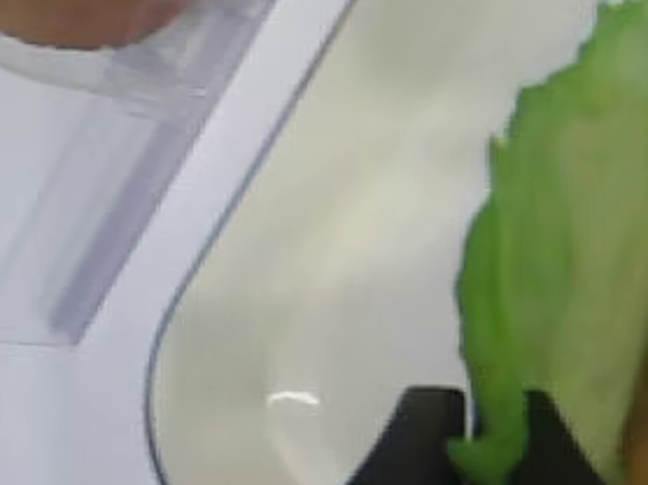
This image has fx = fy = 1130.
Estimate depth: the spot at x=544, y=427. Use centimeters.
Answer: 10.5 cm
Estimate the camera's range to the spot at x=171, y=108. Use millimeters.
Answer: 306 mm
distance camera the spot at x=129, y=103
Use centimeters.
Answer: 32.0 cm
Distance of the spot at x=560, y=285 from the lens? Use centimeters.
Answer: 12.7 cm
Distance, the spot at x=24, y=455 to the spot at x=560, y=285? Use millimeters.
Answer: 245 mm
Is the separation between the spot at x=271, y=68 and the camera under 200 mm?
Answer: Nope
